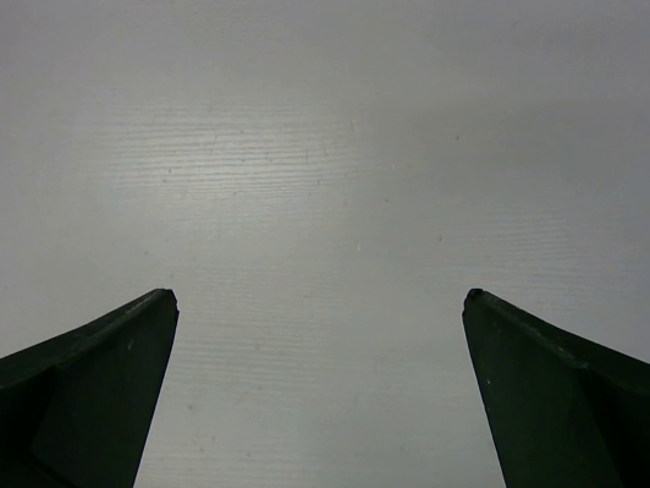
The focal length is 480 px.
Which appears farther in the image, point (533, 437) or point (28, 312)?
point (28, 312)

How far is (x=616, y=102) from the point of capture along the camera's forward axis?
310mm

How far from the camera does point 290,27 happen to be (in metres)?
0.340

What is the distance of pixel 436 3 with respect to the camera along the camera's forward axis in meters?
0.330

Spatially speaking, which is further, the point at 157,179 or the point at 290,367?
the point at 157,179

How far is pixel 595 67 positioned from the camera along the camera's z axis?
0.314m

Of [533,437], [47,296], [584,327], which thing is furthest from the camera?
[47,296]

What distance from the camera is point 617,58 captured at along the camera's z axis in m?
0.313

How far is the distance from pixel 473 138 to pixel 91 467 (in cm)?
28.8

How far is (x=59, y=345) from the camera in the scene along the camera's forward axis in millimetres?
97

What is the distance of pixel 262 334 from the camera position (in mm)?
318

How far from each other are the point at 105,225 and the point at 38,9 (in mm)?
185

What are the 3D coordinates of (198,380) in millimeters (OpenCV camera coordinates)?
(-84, 91, 319)

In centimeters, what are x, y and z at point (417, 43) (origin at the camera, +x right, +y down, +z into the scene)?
(6.4, -13.8, 32.9)

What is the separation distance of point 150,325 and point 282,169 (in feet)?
0.701

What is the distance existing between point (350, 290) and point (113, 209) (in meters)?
0.177

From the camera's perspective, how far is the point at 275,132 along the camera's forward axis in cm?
33.2

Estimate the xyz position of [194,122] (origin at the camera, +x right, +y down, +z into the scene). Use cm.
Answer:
(-9.3, -8.6, 33.9)

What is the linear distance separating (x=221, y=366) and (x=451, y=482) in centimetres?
16.1

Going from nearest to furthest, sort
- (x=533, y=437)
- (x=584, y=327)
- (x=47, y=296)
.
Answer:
(x=533, y=437), (x=584, y=327), (x=47, y=296)

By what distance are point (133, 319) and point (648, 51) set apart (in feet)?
1.160

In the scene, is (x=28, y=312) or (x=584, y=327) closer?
(x=584, y=327)

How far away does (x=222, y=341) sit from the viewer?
1.049 feet
